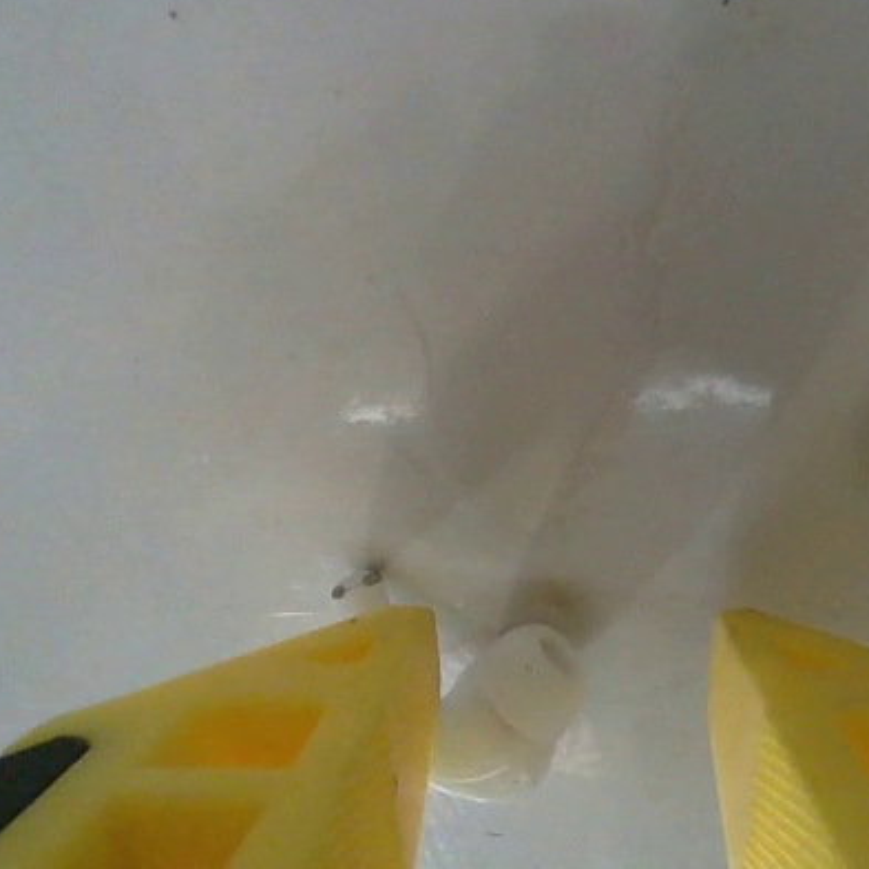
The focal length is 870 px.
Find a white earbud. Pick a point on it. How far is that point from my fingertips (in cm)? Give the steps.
Where the fingertips would meet: at (574, 650), depth ≈ 9.4 cm
White earbud: at (511, 704), depth ≈ 9.4 cm
Ahead = object depth - fingertip depth = 9.4 - 9.4 = 0.0 cm
Right of the fingertips ≈ -0.7 cm
Down from the fingertips ≈ 0.6 cm
Total distance = √(ahead² + right² + down²) = √(0.0² + (-0.7)² + 0.6²) = 0.9 cm
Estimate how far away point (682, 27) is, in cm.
6.5
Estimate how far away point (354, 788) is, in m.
0.062
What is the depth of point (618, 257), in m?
0.076
